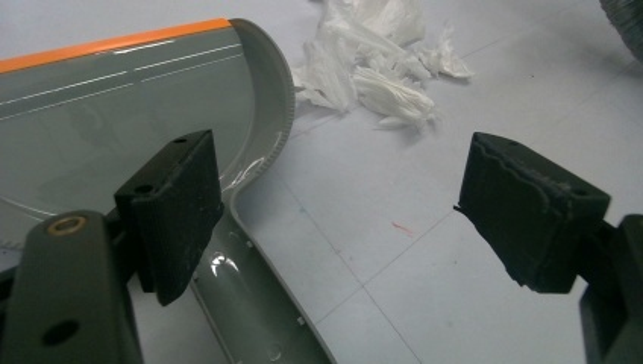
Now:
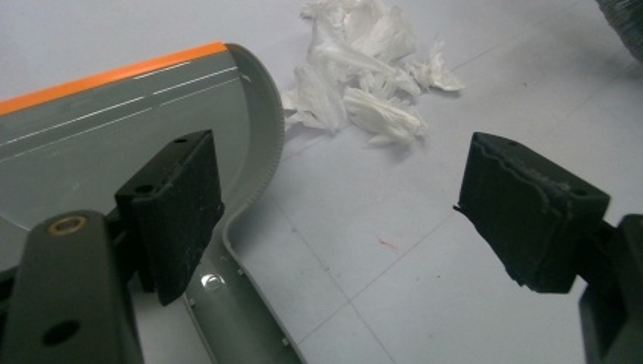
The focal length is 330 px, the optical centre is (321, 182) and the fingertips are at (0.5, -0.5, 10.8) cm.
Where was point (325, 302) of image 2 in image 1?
[337, 286]
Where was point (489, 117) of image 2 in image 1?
[498, 105]
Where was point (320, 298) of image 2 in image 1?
[332, 281]
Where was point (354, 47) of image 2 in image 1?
[364, 26]
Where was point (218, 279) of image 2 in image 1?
[226, 259]
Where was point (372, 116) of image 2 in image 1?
[383, 96]
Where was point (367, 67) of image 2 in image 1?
[378, 47]
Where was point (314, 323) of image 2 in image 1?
[326, 309]
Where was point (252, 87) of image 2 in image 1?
[258, 66]
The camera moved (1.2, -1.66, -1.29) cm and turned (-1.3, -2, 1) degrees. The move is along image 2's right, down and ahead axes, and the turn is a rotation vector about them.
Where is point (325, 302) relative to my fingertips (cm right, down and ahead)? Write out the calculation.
Match in image 1: (337, 286)
Lens distortion: small
Without the rotation = (337, 286) rotated by (1.3, 2, -1) degrees = (350, 278)
Disparity in x = 350 - 325 = 25 px
Pixels from centre = 350 - 321 = 29 px
Depth = (focal length * move right - pixels from centre * move ahead) / disparity = (330 * 1.2 - 29 * (-1.29)) / 25 = (396 - (-37.41)) / 25 = 433.41 / 25 = 17.3 cm
Right of the camera = (x - centre x) * depth / focal length = (325 - 321) * 17.3 / 330 = 0.2 cm
Down from the camera = (y - centre y) * depth / focal length = (302 - 182) * 17.3 / 330 = 6.3 cm
Offset = (right, down, depth) - fingertips = (0.2, 6.3, 17.3) - (0.5, -0.5, 10.8) = (-0.3, 6.8, 6.5) cm
Between the fingers? no
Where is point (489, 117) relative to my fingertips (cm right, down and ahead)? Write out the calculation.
Match in image 1: (498, 105)
Lens distortion: small
Without the rotation = (498, 105) rotated by (1.3, 2, -1) degrees = (513, 92)
Disparity in y = 92 - 117 = -25 px
Pixels from centre = 92 - 182 = -90 px
Depth = (focal length * move down - pixels from centre * move ahead) / disparity = (330 * (-1.66) - (-90) * (-1.29)) / (-25) = (-547.8 - 116.1) / (-25) = -663.9 / (-25) = 26.6 cm
Right of the camera = (x - centre x) * depth / focal length = (489 - 321) * 26.6 / 330 = 13.5 cm
Down from the camera = (y - centre y) * depth / focal length = (117 - 182) * 26.6 / 330 = -5.2 cm
Offset = (right, down, depth) - fingertips = (13.5, -5.2, 26.6) - (0.5, -0.5, 10.8) = (13.0, -4.7, 15.8) cm
Between the fingers? no
